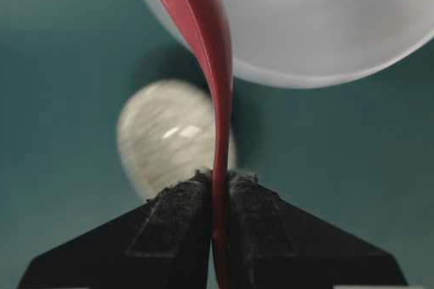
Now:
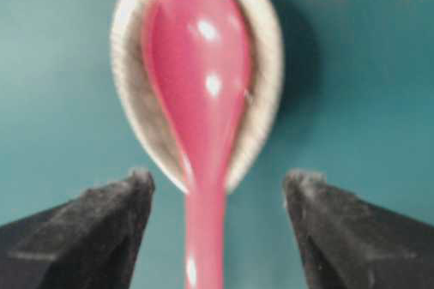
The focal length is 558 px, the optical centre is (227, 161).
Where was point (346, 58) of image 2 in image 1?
[285, 133]
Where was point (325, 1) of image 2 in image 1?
[266, 95]
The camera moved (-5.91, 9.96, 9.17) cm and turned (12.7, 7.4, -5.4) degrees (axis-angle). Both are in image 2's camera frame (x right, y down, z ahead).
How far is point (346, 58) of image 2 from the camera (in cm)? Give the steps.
Match in image 1: (285, 133)
Lens distortion: small
With the camera's turn undone = (285, 133) rotated by (-12.7, -7.4, 5.4) degrees = (209, 260)
Parallax in y = 260 - 58 = 202 px
Pixels from centre = 260 - 161 = 99 px
Depth = (focal length * move down - pixels from centre * move ahead) / parallax = (558 * 9.96 - 99 * 9.17) / 202 = (5557.68 - 907.83) / 202 = 4649.85 / 202 = 23.0 cm
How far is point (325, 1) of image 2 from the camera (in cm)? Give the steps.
Match in image 1: (266, 95)
Lens distortion: small
With the camera's turn undone = (266, 95) rotated by (-12.7, -7.4, 5.4) degrees = (194, 220)
Parallax in y = 220 - 1 = 219 px
Pixels from centre = 220 - 161 = 59 px
Depth = (focal length * move down - pixels from centre * move ahead) / parallax = (558 * 9.96 - 59 * 9.17) / 219 = (5557.68 - 541.03) / 219 = 5016.65 / 219 = 22.9 cm
